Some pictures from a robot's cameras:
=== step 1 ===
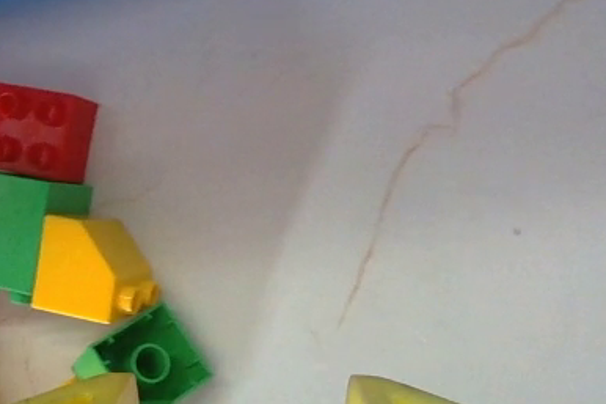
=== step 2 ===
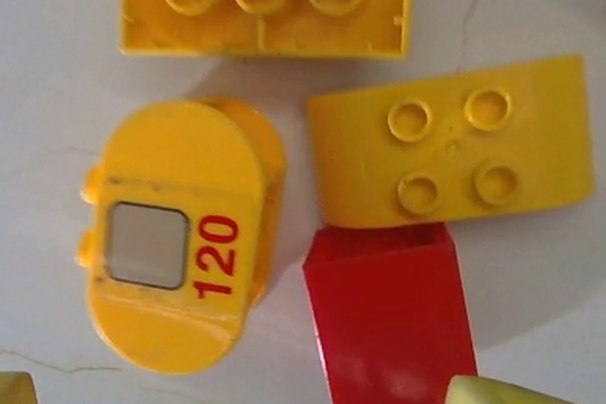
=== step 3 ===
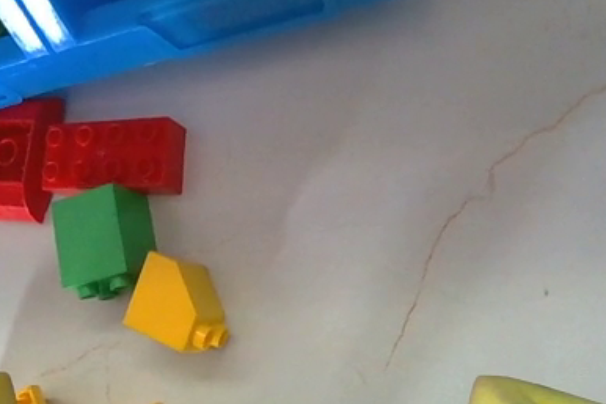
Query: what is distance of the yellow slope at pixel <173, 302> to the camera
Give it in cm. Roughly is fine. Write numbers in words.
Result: twenty-four centimetres
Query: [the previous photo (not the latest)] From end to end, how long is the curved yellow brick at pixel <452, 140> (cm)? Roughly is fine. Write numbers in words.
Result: six centimetres
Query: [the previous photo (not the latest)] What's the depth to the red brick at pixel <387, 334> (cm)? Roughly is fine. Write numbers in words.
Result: thirteen centimetres
